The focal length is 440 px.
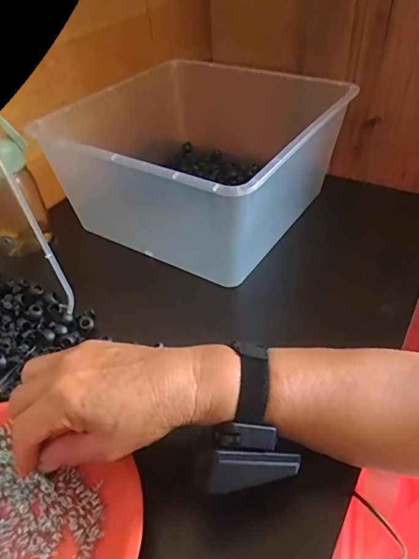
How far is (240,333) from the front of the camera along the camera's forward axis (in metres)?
0.591

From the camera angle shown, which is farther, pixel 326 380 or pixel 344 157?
pixel 344 157

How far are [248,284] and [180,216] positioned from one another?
0.207m

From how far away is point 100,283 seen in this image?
60.3cm

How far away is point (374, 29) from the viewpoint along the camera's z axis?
1.821ft

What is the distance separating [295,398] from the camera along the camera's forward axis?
29.8cm

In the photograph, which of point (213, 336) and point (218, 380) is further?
point (213, 336)

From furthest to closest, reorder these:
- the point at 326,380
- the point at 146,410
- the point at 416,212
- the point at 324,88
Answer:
the point at 416,212 > the point at 324,88 > the point at 326,380 > the point at 146,410

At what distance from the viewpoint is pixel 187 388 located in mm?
286

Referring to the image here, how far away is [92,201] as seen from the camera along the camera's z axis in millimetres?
517

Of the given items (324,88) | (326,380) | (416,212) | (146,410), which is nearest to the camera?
(146,410)

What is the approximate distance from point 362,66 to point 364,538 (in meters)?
0.771

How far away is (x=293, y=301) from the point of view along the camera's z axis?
0.614 metres

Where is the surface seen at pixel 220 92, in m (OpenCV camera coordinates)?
(0.017, -0.276, 0.649)

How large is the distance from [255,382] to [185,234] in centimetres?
20.6

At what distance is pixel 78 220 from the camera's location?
0.573 m

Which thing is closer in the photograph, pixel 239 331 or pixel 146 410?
pixel 146 410

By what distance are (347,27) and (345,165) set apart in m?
0.191

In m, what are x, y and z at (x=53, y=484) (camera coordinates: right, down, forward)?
(-0.116, 0.152, 0.326)

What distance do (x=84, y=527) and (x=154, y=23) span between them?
2.297 feet

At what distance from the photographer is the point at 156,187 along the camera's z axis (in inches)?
16.54

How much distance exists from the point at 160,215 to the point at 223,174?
8.69 inches

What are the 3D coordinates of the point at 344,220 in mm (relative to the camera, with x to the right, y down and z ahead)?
(188, -82, 609)
